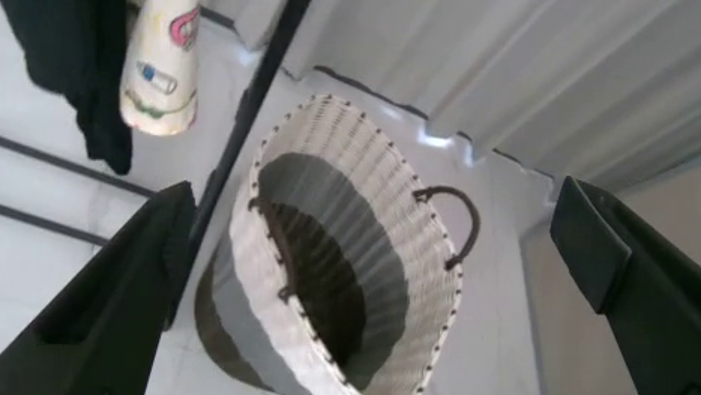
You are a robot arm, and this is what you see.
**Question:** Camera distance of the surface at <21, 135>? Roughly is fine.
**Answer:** The z-distance from the camera to the surface at <21, 135> is 1.02 m.

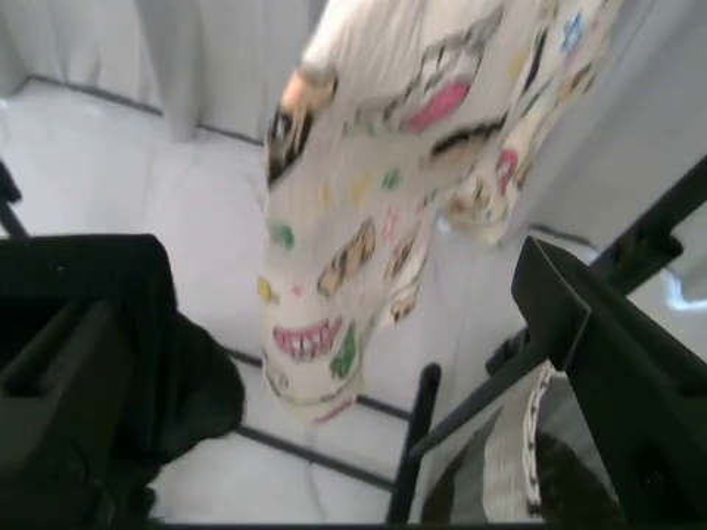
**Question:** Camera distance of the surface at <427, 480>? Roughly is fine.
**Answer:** The z-distance from the camera to the surface at <427, 480> is 0.94 m.

